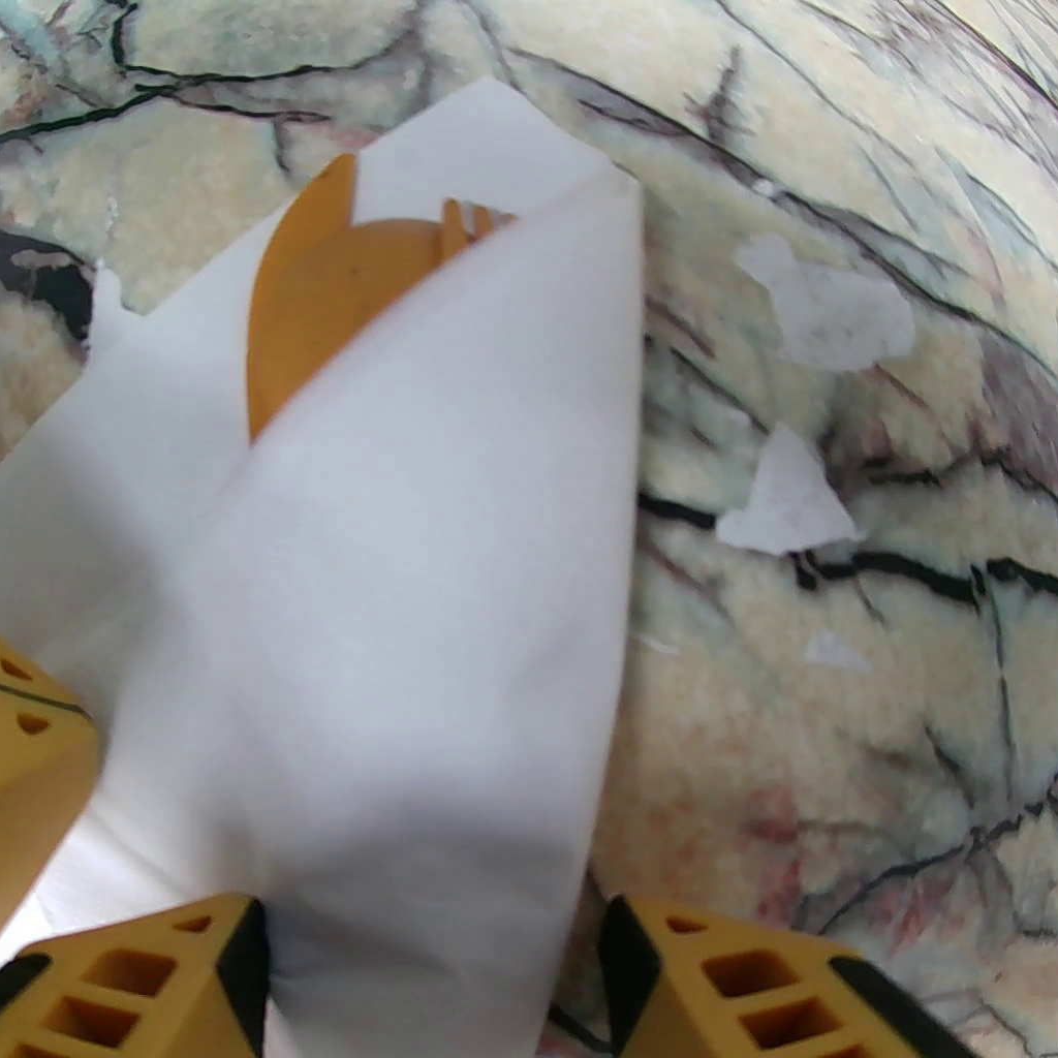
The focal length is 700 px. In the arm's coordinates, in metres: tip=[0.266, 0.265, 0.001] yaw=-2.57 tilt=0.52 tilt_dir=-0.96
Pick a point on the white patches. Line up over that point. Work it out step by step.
White patches: at (842, 309)
Where the gripper would land: (461, 879)
Gap right in the image ~ 0.066 m
Gap up in the image ~ 0.087 m
Image right, in the arm's axes = (cos(yaw), sin(yaw)) = (cos(-2.57), sin(-2.57)) = (-0.841, -0.541)
Image up, in the arm's axes = (-sin(yaw), cos(yaw)) = (0.541, -0.841)
Move = gap right * image right + gap up * image up = 0.066 * (-0.841, -0.541) + 0.087 * (0.541, -0.841) = (-0.008, -0.109) m
Goal = tip + move = (0.266, 0.265) + (-0.008, -0.109) = (0.258, 0.156) m
Distance to move = sqrt((-0.008)**2 + (-0.109)**2) = 0.109 m
Lined up before moving (within 0.02 m)? 0.109 >= 0.02, so no
